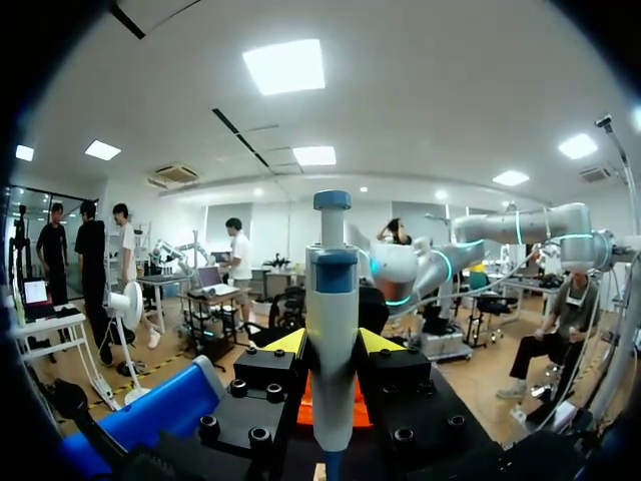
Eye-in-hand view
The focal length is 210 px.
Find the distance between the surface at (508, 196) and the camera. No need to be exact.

approx. 3.6 m

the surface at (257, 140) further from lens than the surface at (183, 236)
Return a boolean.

false

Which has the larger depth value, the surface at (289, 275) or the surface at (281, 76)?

the surface at (289, 275)

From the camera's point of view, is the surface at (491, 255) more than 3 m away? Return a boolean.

true

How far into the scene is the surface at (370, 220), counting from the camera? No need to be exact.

approx. 5.2 m

